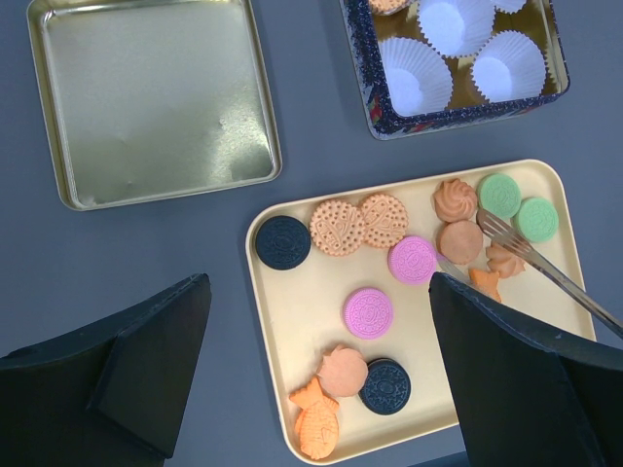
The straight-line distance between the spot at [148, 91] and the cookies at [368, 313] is 26.5 centimeters.
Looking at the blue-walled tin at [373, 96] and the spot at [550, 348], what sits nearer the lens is the spot at [550, 348].
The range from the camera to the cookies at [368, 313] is 33.0 centimeters.
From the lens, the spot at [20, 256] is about 29.4 centimeters away.
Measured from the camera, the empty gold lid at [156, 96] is 31.7 centimeters away.
